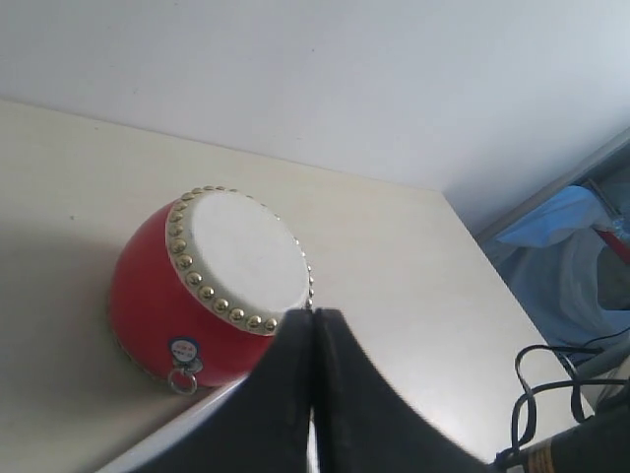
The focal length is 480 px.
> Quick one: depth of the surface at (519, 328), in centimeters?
93.8
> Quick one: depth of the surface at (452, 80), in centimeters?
77.0
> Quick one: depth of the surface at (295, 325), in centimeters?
10.4
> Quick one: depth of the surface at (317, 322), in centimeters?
10.6
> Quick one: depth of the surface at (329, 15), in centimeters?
54.5
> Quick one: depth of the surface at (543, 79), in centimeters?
90.9
